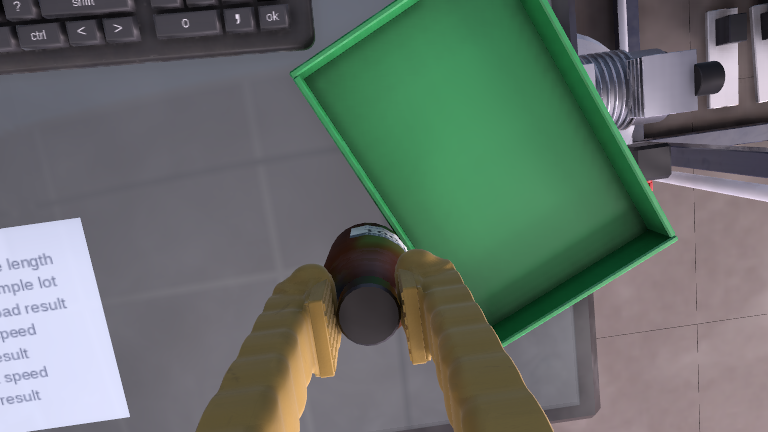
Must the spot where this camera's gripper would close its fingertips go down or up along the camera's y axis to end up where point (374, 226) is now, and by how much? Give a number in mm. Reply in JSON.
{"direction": "up", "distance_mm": 34}

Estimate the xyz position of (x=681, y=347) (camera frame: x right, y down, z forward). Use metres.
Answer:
(0.770, 0.340, 1.292)

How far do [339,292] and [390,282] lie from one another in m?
0.03

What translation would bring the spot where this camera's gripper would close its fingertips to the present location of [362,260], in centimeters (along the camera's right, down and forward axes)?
(-0.3, -1.8, 1.4)

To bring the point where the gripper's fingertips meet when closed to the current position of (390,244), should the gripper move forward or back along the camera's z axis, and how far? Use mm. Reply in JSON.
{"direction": "forward", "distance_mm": 31}

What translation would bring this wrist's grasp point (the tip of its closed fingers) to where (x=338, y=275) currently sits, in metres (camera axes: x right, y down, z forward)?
(-0.015, -0.011, 0.014)

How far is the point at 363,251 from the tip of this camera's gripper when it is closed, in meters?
0.03

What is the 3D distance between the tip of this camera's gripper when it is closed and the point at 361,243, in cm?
3.6

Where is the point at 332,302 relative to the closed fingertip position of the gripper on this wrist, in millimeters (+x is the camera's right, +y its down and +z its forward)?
(-16, -1, -7)

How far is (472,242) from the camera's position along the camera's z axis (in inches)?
13.47

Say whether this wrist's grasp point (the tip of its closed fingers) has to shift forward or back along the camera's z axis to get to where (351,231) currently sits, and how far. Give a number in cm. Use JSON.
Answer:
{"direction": "forward", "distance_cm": 6.7}

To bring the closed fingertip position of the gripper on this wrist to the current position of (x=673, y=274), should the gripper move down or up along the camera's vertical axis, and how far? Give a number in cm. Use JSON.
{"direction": "down", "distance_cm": 10.7}

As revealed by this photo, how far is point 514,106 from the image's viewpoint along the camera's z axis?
327 millimetres

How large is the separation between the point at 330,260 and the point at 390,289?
0.150ft

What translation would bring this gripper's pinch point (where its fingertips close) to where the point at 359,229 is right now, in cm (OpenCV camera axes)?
(-0.7, -3.2, 6.8)

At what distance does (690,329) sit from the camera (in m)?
1.28

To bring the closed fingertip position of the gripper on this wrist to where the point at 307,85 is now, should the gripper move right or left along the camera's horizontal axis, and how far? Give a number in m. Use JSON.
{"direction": "left", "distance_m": 0.042}

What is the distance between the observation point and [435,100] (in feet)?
1.06

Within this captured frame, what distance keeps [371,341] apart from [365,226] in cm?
9.8

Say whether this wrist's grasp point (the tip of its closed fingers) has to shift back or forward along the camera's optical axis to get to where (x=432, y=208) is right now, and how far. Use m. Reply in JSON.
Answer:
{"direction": "forward", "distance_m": 0.107}
